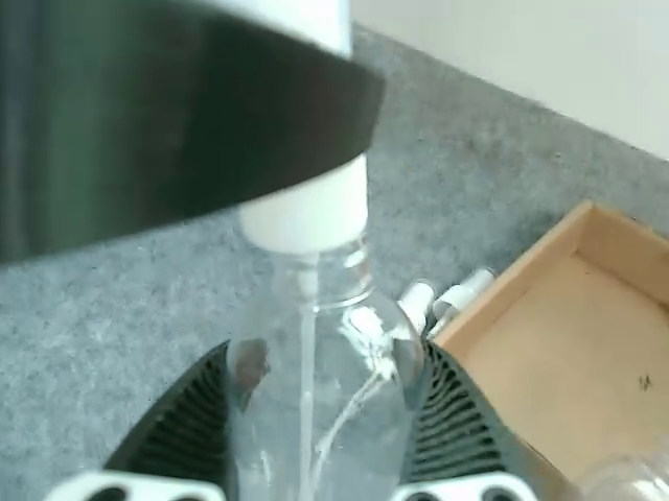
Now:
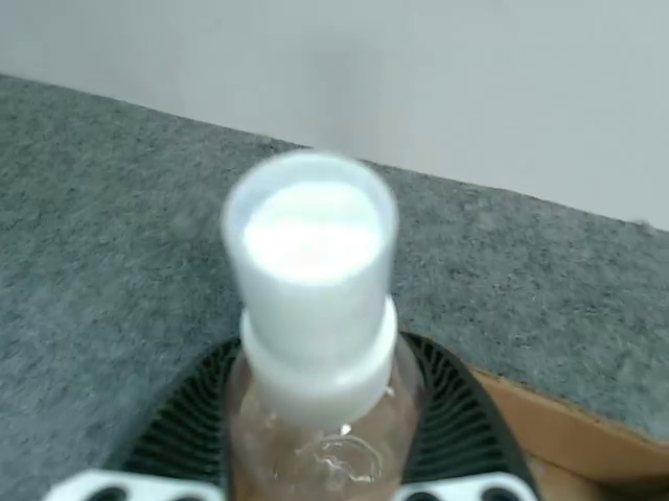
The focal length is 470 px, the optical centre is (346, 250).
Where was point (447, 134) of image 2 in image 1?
out of view
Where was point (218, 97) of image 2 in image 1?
[506, 78]
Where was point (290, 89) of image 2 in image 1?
[569, 81]
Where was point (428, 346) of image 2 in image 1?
on the gripper
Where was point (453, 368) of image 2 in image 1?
on the gripper
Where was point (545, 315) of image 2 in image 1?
out of view
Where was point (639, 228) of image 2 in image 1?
out of view
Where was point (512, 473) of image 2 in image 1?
on the gripper
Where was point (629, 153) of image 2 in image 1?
out of view
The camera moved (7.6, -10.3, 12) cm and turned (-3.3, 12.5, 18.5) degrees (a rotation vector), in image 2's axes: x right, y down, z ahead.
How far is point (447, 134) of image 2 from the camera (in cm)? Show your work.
In image 1: out of view, so can't triangulate
Depth ~ 27.2 cm
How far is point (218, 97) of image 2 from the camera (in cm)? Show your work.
In image 1: (506, 78)
Lens distortion: small
Without the rotation = (506, 78) rotated by (3.3, -12.5, -18.5) degrees = (337, 28)
Shift in x = 337 - 218 = 119 px
Pixels from centre = 337 - 346 = -9 px
Depth = (focal length * move right - pixels from centre * move ahead) / shift = (470 * 7.6 - (-9) * 12) / 119 = (3572 - (-108)) / 119 = 3680 / 119 = 30.9 cm
